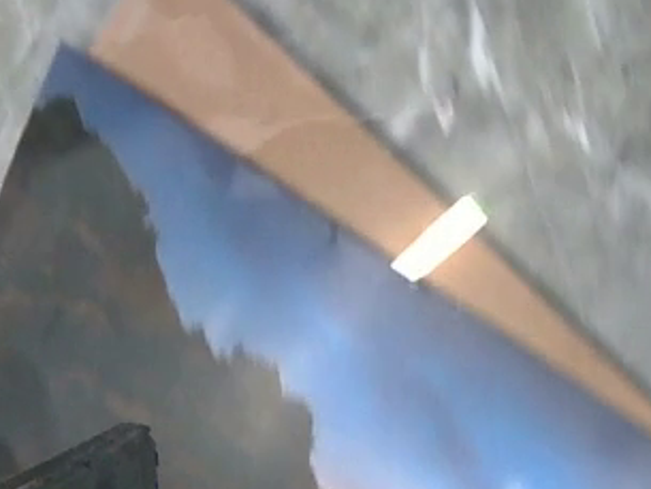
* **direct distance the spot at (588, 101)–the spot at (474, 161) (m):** 0.034
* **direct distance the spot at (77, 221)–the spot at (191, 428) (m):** 0.074
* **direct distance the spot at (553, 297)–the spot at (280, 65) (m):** 0.101
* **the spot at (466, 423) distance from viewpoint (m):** 0.260
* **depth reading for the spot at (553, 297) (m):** 0.246
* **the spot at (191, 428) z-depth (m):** 0.301
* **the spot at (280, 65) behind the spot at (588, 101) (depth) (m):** 0.035
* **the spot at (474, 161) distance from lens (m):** 0.250
